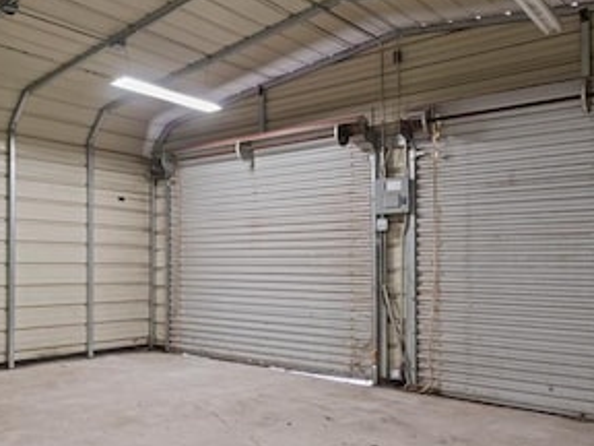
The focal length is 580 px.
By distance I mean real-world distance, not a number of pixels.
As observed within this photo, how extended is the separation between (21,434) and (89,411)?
2.81 ft

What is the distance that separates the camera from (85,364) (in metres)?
7.37

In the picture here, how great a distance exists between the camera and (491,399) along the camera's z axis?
6261 mm

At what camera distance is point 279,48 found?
700 centimetres

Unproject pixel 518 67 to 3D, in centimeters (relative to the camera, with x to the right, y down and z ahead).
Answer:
(210, -152, 642)

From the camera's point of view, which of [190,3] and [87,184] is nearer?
[190,3]

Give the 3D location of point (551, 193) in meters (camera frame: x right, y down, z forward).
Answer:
(2.34, -0.26, 6.15)

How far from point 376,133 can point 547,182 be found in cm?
185

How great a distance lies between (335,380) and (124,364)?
2823 millimetres

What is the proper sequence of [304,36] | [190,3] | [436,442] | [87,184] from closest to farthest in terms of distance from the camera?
[436,442] → [190,3] → [304,36] → [87,184]

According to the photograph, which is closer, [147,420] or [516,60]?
[147,420]

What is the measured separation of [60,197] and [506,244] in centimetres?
558

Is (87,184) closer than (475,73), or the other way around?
(475,73)

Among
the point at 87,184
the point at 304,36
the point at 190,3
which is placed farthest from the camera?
the point at 87,184

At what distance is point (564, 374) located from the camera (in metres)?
5.95

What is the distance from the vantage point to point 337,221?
24.1ft

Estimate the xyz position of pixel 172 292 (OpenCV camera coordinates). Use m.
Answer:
(-2.00, 1.10, 8.88)

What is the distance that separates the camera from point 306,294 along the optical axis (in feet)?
24.7

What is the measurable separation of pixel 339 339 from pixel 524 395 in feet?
6.69

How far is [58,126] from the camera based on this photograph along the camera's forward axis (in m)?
7.65

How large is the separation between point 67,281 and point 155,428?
3.86m

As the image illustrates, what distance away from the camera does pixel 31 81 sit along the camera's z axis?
6.75 meters

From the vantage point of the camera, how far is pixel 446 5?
243 inches
